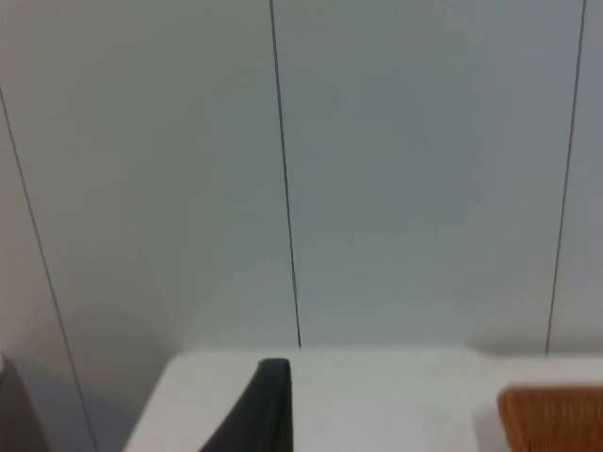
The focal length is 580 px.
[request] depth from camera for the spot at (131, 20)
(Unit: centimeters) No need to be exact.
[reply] 76cm.
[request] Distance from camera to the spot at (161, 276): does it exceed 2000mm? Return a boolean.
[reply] False
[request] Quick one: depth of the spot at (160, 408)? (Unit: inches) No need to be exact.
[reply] 33in.
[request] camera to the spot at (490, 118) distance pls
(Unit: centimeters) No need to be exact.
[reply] 81cm.
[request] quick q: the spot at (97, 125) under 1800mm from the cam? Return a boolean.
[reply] True
